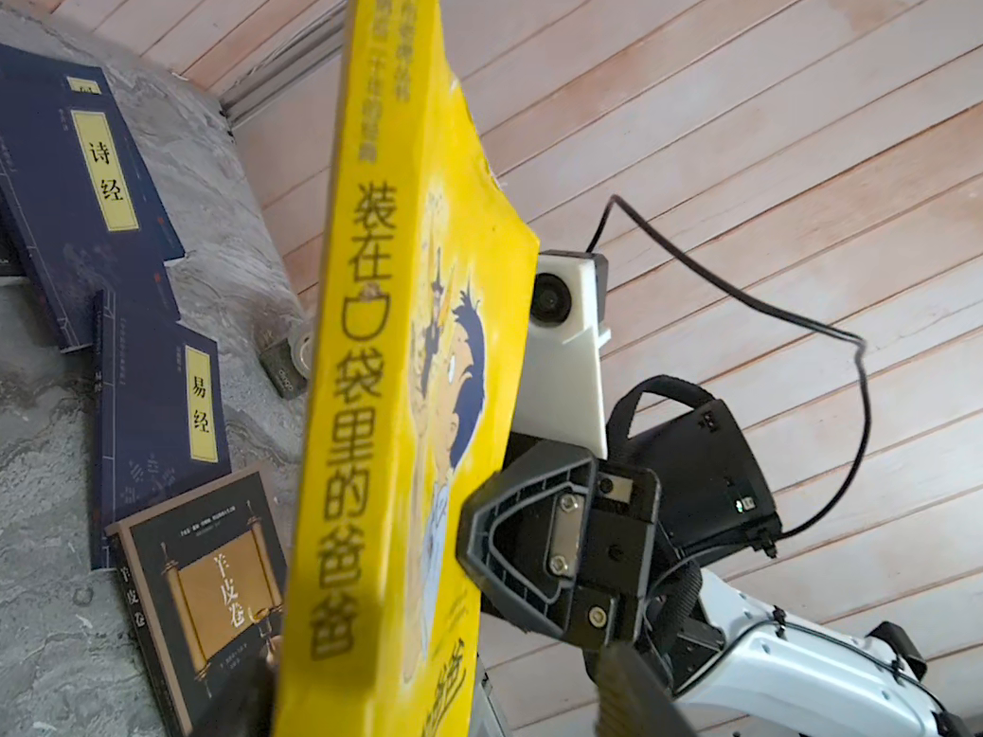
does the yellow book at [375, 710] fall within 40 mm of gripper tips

Yep.

